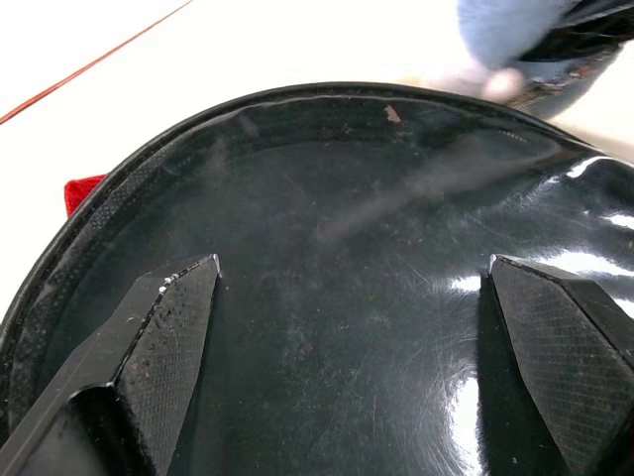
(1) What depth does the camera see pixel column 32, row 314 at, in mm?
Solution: 88 millimetres
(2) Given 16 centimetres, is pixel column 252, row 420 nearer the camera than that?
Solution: yes
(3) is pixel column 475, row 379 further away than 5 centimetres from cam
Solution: yes
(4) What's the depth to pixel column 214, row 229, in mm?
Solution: 116 millimetres
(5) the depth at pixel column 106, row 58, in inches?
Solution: 6.7 inches
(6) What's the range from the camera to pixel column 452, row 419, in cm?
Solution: 8.8 centimetres
